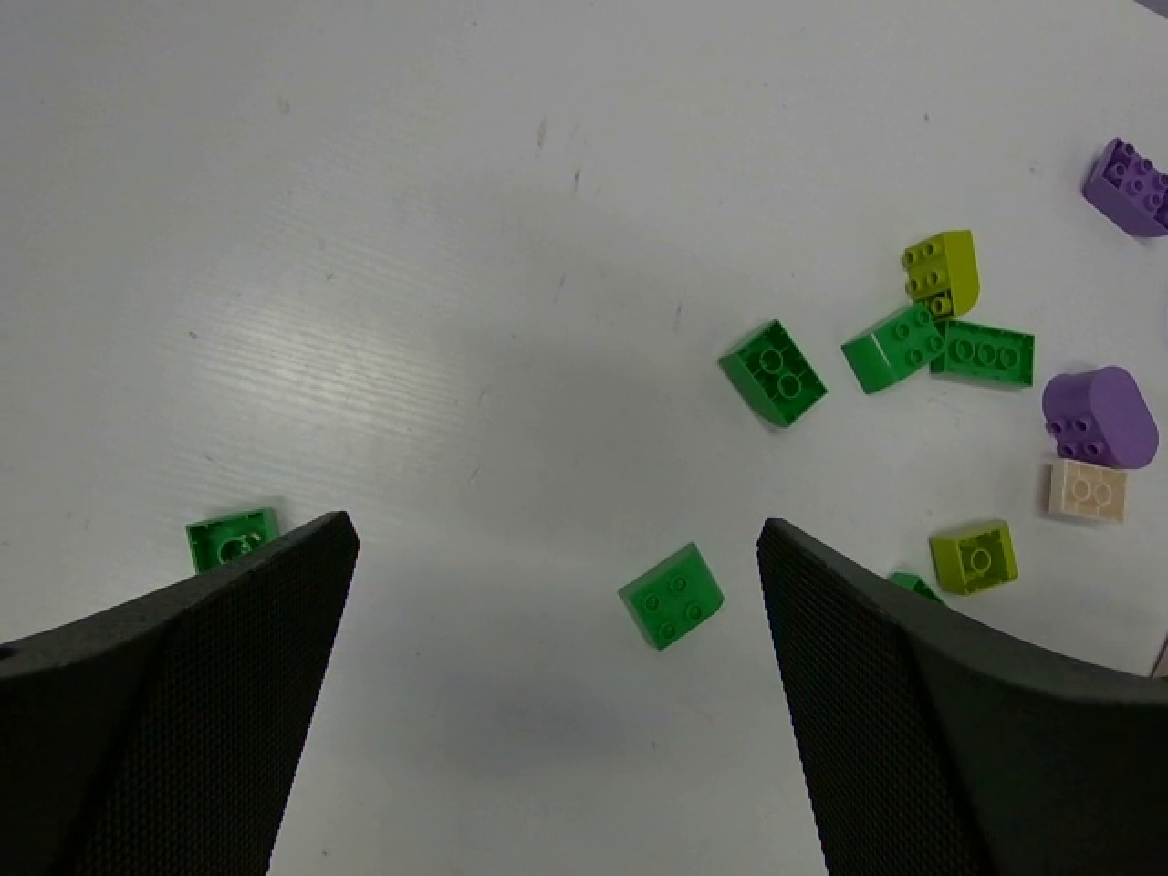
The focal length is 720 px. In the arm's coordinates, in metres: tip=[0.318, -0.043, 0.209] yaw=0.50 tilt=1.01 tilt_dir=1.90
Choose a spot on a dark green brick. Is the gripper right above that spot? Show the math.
Dark green brick: pixel (672, 594)
Where the gripper would land: (465, 521)
Gap right in the image: about 0.099 m
Gap up in the image: about -0.034 m
Image right, in the arm's axes = (cos(yaw), sin(yaw)) = (cos(0.50), sin(0.50)) = (0.878, 0.479)
Image up, in the arm's axes = (-sin(yaw), cos(yaw)) = (-0.479, 0.878)
Move = gap right * image right + gap up * image up = 0.099 * (0.878, 0.479) + (-0.034) * (-0.479, 0.878) = (0.103, 0.018) m
New position = tip + move = (0.318, -0.043) + (0.103, 0.018) = (0.421, -0.025) m
Length of the move = sqrt(0.103^2 + 0.018^2) = 0.105 m
Lined up (within 0.02 m)? 0.105 >= 0.02, so no
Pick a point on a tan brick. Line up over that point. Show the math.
Tan brick: pixel (1090, 490)
Where the gripper would land: (465, 521)
Gap right in the image: about 0.358 m
Gap up in the image: about 0.022 m
Image right, in the arm's axes = (cos(yaw), sin(yaw)) = (cos(0.50), sin(0.50)) = (0.878, 0.479)
Image up, in the arm's axes = (-sin(yaw), cos(yaw)) = (-0.479, 0.878)
Move = gap right * image right + gap up * image up = 0.358 * (0.878, 0.479) + 0.022 * (-0.479, 0.878) = (0.304, 0.191) m
New position = tip + move = (0.318, -0.043) + (0.304, 0.191) = (0.622, 0.148) m
Length of the move = sqrt(0.304^2 + 0.191^2) = 0.359 m
Lined up before moving (within 0.02 m)? 0.359 >= 0.02, so no
